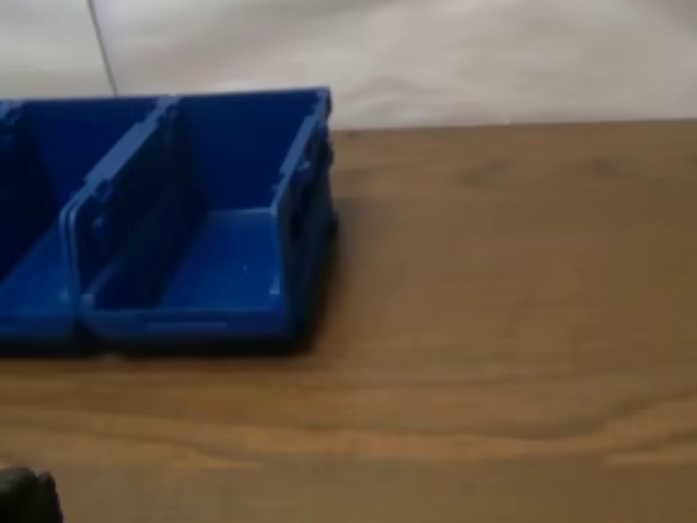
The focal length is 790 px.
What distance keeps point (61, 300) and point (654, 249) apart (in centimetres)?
33.4

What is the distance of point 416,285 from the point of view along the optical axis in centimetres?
43.5

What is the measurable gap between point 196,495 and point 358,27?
36.5cm

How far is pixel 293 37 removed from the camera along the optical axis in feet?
1.909

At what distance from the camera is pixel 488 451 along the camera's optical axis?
0.326 m

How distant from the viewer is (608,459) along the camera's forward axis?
31.4 cm

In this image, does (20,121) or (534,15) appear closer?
(20,121)

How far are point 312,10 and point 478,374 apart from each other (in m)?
0.320

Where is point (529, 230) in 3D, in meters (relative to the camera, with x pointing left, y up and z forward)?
(-0.110, 0.019, 0.471)

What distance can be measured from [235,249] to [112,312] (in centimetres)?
11.5

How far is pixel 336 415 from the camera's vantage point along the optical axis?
1.168ft

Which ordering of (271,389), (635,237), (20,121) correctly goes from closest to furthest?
(271,389) < (635,237) < (20,121)

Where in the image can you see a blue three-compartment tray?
(211,295)

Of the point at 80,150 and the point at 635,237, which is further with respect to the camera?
the point at 80,150

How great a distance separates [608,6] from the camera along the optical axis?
1.760ft

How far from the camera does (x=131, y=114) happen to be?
19.62 inches

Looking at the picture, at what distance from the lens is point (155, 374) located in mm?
396

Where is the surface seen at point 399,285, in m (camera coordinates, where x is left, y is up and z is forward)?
(-0.029, -0.013, 0.437)
